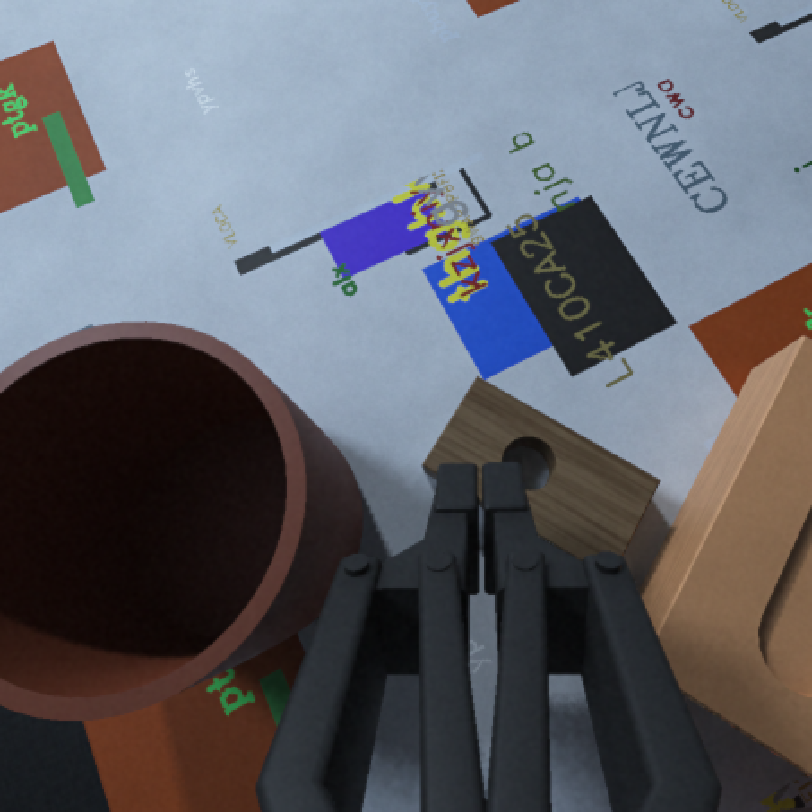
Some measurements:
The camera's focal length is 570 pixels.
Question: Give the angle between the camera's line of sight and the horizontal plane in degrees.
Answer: around 74°

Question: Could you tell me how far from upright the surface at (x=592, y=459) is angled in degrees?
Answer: around 90°

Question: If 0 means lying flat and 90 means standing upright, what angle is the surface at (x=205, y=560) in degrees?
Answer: around 0°

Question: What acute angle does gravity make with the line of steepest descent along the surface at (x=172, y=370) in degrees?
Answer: around 0°

